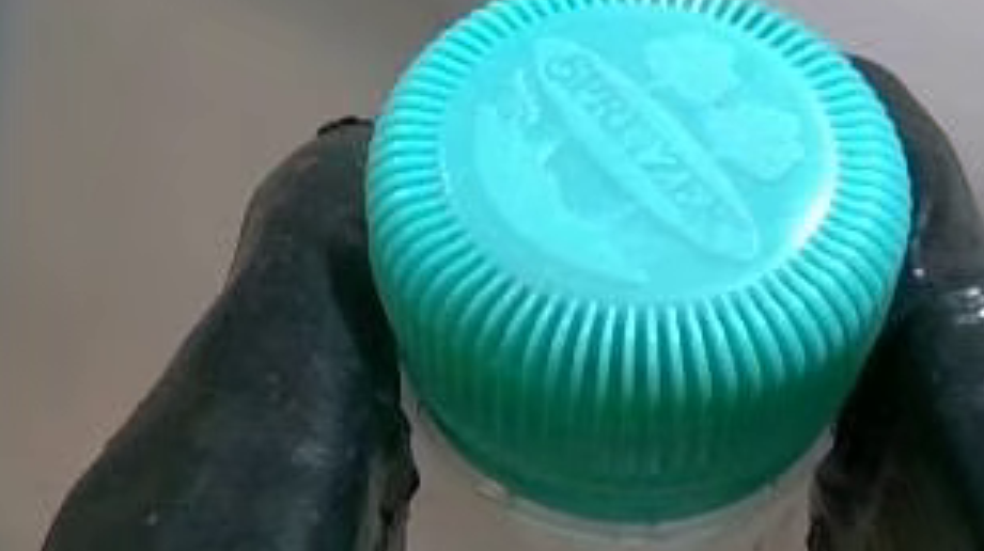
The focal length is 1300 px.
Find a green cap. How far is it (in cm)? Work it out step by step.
Position in the image: (642, 184)
Endpoints: (370, 159), (875, 328)
Size in the image = √((875 − 370)² + (328 − 159)²) = 533 px
Physical size ≈ 3.1 cm
Depth = focal length × physical size ÷ size in the image = 1300 × 3.1 ÷ 533 = 7.6 cm
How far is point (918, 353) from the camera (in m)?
0.070
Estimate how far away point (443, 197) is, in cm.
7.5
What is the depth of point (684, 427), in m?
0.070
